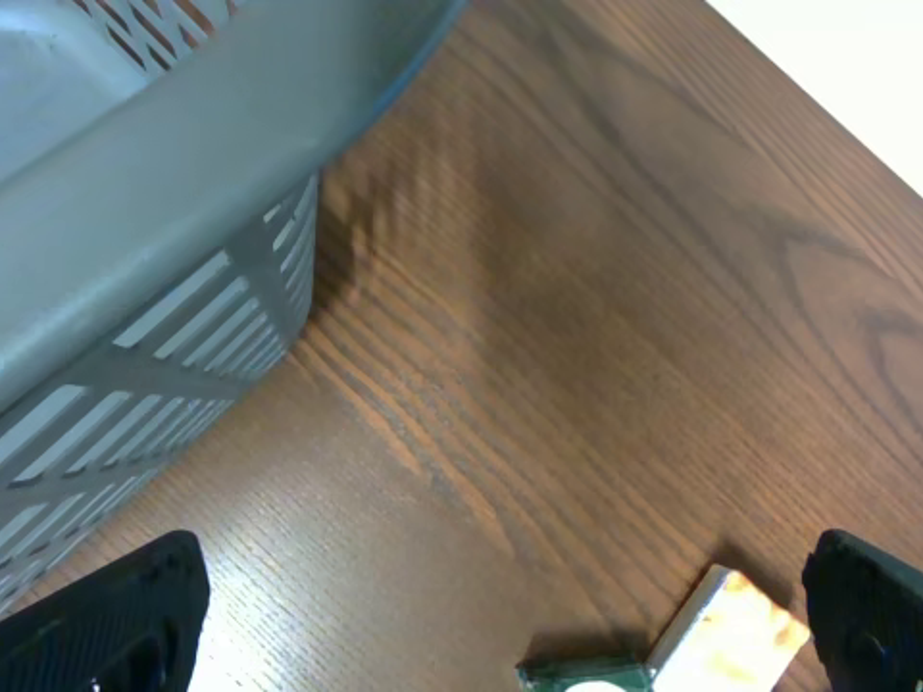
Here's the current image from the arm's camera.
### Report the horizontal and vertical correction that brings the gripper in line with the grey basket @ [97, 262]. (Unit: inches) Format: JSON Count left and down as positive.
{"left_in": 2.0, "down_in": -1.9}

